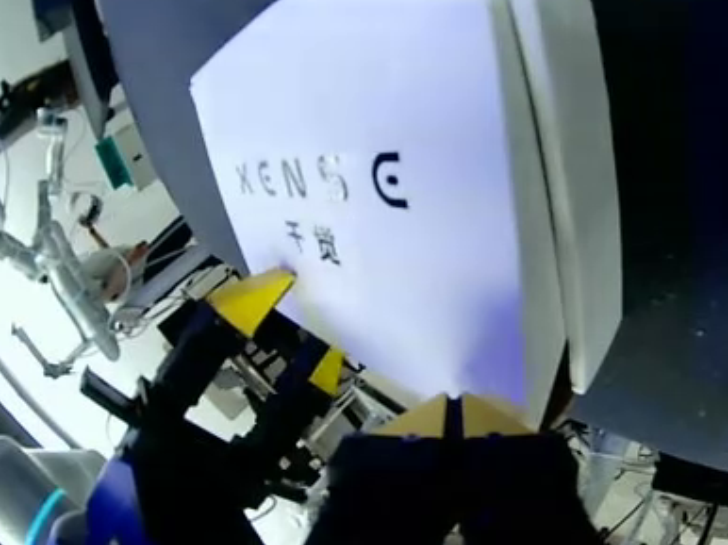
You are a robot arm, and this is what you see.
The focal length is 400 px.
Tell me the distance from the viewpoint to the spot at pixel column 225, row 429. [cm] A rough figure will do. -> Its depth is about 342cm.
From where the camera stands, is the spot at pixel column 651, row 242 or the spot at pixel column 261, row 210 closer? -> The spot at pixel column 651, row 242.
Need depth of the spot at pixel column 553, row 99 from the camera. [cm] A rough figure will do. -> 7cm.
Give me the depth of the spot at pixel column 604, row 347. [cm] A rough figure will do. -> Maybe 11cm.
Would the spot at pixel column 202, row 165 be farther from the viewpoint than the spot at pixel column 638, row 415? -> Yes
